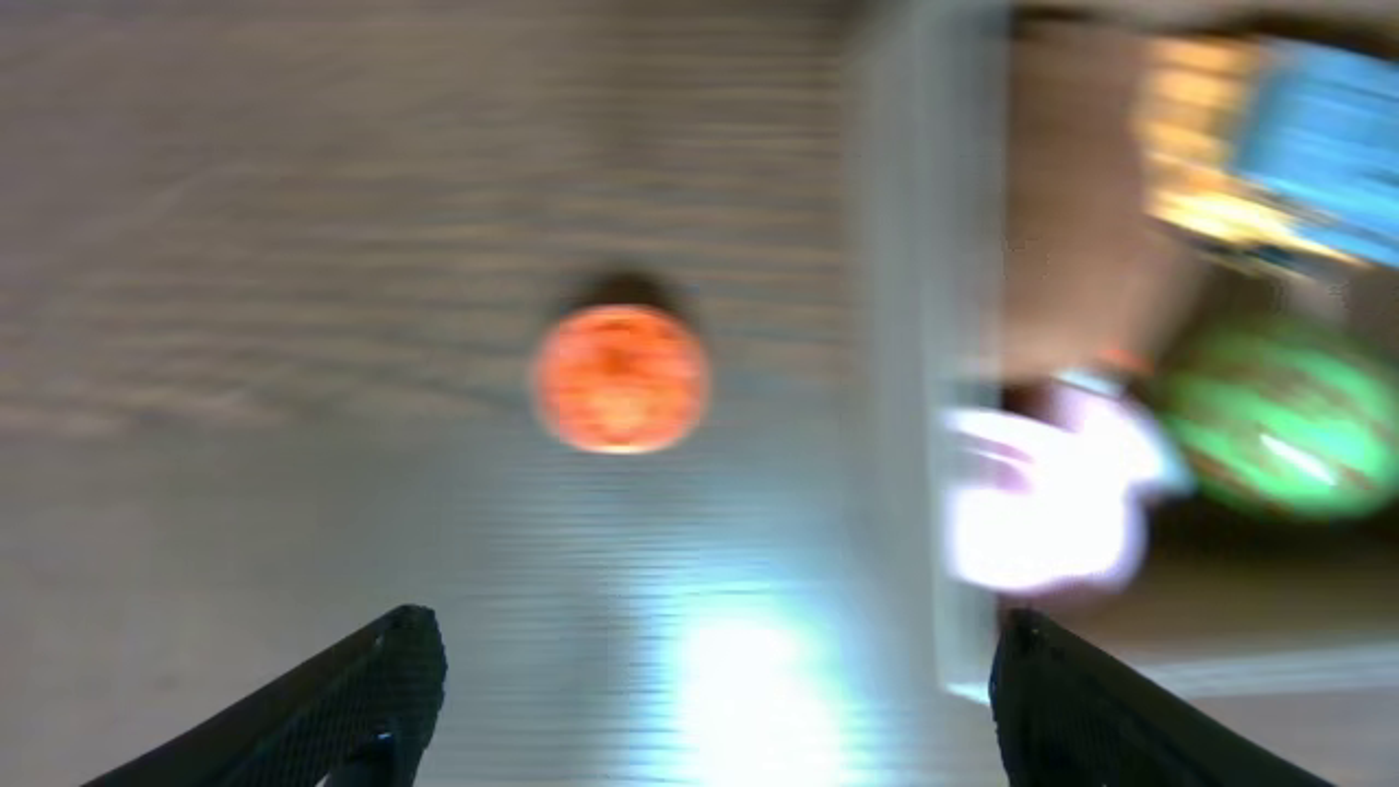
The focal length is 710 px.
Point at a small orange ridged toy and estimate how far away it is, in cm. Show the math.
Pixel: (619, 368)
Edge pixels: (621, 304), (621, 453)
Span in the image = 453 - 304 = 149 px
Real span ~ 5.1 cm
Depth = focal length * real span / span in the image = 710 * 5.1 / 149 = 24.3 cm
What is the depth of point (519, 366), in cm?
26.5
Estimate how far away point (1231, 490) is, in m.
0.24
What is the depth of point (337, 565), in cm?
27.6
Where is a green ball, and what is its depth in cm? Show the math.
Pixel: (1275, 394)
Edge pixels: (1277, 315), (1277, 512)
Span in the image = 512 - 315 = 197 px
Real span ~ 6.5 cm
Depth = focal length * real span / span in the image = 710 * 6.5 / 197 = 23.4 cm
